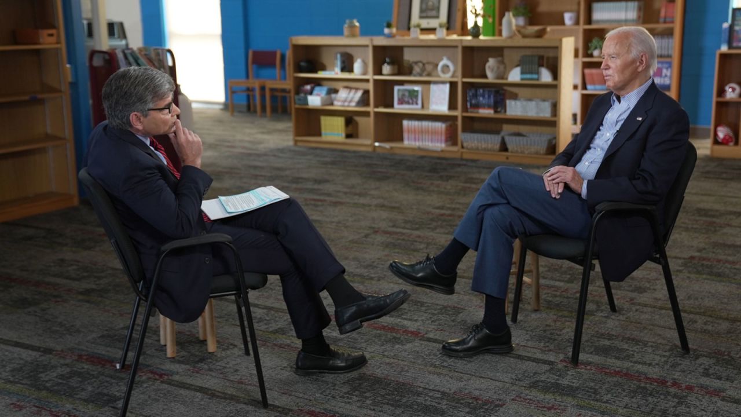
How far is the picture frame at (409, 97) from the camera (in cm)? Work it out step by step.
Opposite edges: (393, 97), (422, 97)
True span ≈ 29.6 cm
Span in pixels = 422 - 393 = 29 px
Focal length ≈ 810 px
Depth = focal length * true span / span in pixels = 810 * 29.6 / 29 = 826.8 cm
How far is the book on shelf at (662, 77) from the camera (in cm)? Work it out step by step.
Opposite edges: (664, 60), (662, 90)
True span ≈ 33.2 cm
Span in pixels = sqrt((664 - 662)^2 + (90 - 60)^2) = 30 px
Depth = focal length * true span / span in pixels = 810 * 33.2 / 30 = 896.4 cm
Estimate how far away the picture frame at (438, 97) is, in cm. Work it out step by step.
Opposite edges: (439, 82), (439, 111)
True span ≈ 28.7 cm
Span in pixels = 111 - 82 = 29 px
Depth = focal length * true span / span in pixels = 810 * 28.7 / 29 = 801.6 cm
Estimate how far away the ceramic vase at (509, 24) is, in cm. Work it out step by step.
Opposite edges: (507, 11), (508, 38)
True span ≈ 25.1 cm
Span in pixels = sqrt((508 - 507)^2 + (38 - 11)^2) = 27 px
Depth = focal length * true span / span in pixels = 810 * 25.1 / 27 = 753.0 cm
